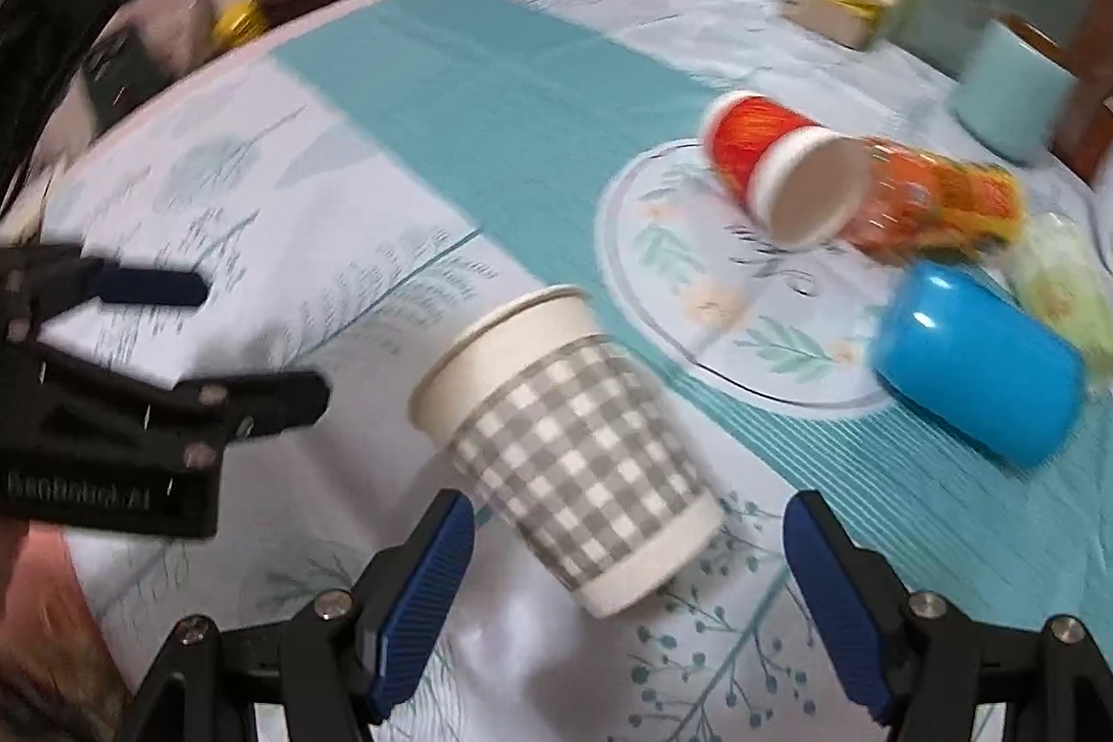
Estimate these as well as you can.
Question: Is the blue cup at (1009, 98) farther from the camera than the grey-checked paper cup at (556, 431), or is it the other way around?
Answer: the blue cup

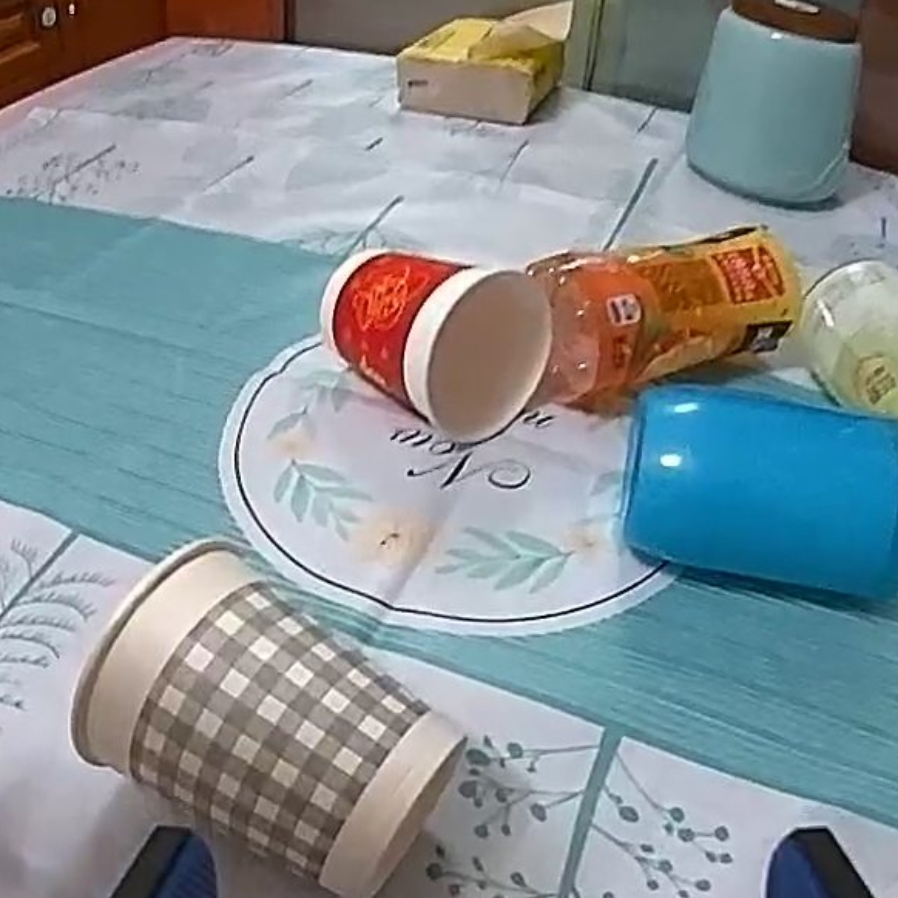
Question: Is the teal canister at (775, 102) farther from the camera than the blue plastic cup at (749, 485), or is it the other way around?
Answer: the teal canister

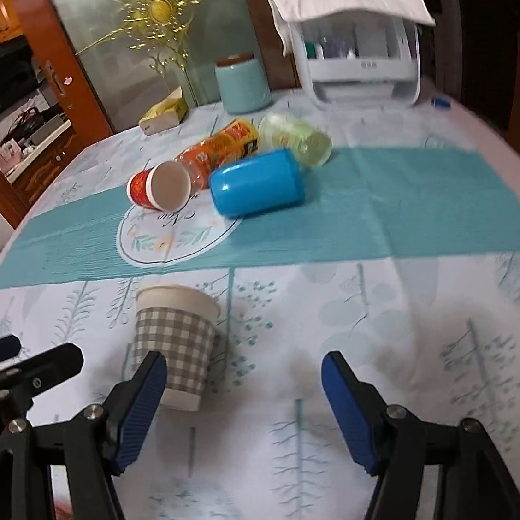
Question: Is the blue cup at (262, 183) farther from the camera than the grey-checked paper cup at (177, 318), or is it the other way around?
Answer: the blue cup

